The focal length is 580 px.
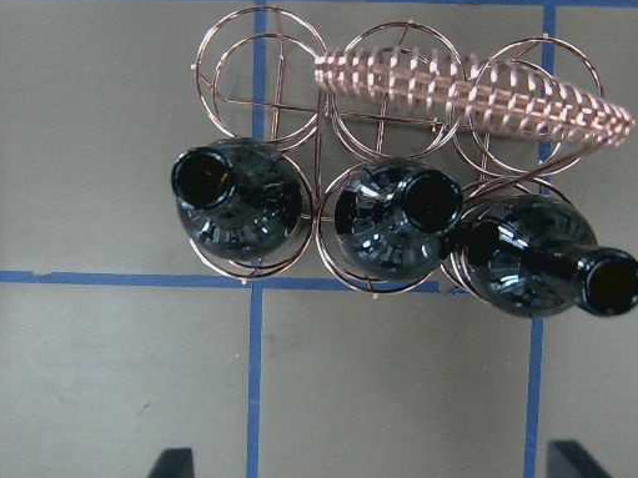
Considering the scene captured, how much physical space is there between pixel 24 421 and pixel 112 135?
0.848ft

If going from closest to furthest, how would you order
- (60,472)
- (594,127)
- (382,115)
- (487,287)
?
(594,127) → (487,287) → (382,115) → (60,472)

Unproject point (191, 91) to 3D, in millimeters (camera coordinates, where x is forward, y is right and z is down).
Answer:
(480, -105, -122)

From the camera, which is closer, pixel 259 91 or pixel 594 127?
pixel 594 127

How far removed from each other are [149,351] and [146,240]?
95 mm

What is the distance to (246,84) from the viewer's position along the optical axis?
477 millimetres

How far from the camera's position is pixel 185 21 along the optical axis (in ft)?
1.562

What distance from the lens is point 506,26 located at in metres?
0.468

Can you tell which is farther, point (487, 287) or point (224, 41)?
point (224, 41)

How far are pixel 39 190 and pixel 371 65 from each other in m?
0.413

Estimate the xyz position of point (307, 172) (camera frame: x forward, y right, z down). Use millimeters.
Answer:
(479, -9, -55)

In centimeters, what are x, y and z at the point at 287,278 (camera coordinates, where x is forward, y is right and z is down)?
(48.6, -2.6, 3.4)

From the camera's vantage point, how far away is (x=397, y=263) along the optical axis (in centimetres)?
31.2

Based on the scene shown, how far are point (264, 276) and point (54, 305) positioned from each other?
19.0 cm

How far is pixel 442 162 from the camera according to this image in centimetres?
47.6

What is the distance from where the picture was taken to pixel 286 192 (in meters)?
0.314

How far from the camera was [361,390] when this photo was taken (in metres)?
0.490

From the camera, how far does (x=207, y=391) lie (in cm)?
49.5

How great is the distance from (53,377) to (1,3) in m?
0.317

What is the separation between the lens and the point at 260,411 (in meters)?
0.494

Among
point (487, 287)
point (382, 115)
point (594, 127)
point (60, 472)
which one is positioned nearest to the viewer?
point (594, 127)

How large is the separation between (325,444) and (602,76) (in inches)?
15.13

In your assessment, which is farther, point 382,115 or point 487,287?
point 382,115
